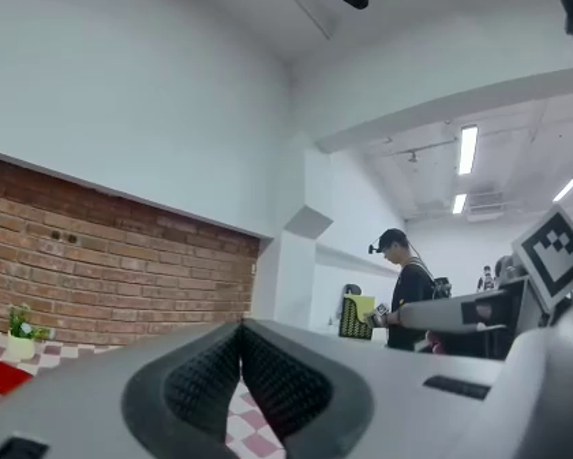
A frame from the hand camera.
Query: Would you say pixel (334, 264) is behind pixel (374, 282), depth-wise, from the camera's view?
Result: no
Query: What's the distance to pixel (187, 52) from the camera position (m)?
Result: ~0.88 m
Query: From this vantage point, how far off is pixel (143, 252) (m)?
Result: ~0.80 m
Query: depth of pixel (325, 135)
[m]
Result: ~1.40 m
